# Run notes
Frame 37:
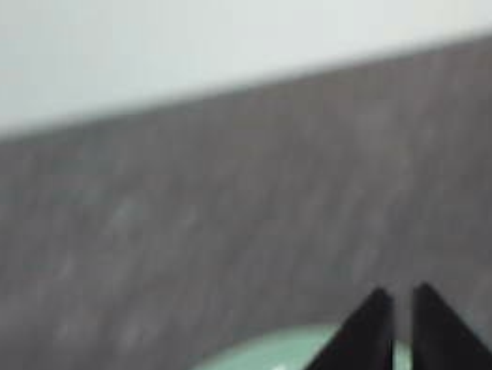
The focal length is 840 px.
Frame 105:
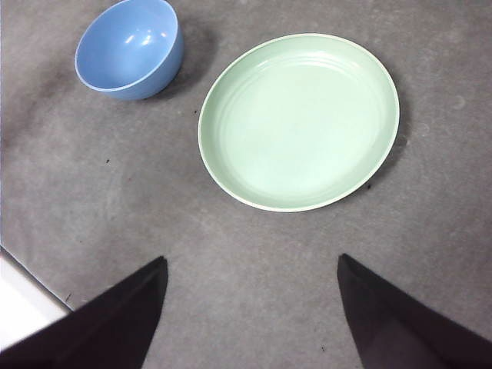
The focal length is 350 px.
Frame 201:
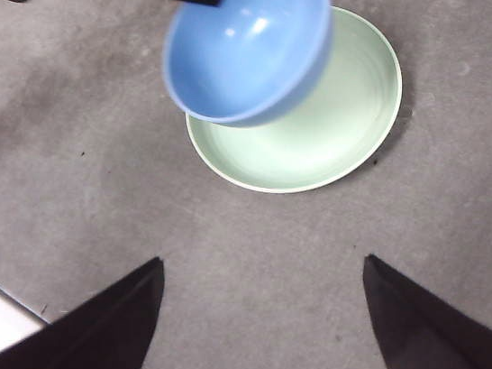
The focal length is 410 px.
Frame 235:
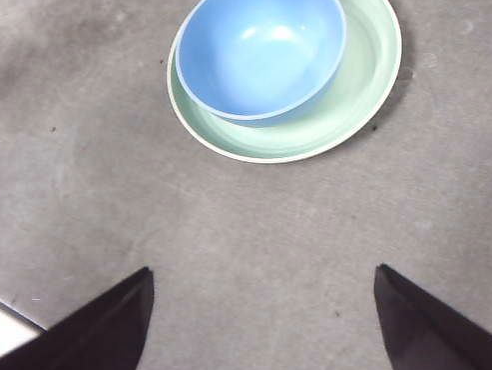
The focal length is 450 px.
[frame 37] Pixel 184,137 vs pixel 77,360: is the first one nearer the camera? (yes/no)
No
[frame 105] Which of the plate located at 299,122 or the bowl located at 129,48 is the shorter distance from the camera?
The plate
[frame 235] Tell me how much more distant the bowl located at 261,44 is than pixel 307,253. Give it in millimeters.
About 73 mm
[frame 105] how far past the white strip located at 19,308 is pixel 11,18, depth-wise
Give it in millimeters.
About 204 mm
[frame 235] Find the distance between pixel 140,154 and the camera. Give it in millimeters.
About 408 mm
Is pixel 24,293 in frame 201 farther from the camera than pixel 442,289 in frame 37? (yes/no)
No
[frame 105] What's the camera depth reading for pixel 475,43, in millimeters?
About 350 mm
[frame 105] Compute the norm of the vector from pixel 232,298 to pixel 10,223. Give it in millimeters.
About 302 mm
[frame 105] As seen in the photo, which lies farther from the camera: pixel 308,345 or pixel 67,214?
Pixel 67,214
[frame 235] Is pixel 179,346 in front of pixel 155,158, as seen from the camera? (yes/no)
Yes
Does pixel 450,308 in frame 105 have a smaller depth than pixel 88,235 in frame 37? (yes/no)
Yes
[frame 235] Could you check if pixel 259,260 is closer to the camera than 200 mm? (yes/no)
No
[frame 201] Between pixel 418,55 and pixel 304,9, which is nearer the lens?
Pixel 304,9
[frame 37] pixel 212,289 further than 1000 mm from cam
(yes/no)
No
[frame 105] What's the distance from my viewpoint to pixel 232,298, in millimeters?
About 324 mm
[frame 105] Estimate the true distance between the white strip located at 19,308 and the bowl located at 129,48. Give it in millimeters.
About 340 mm
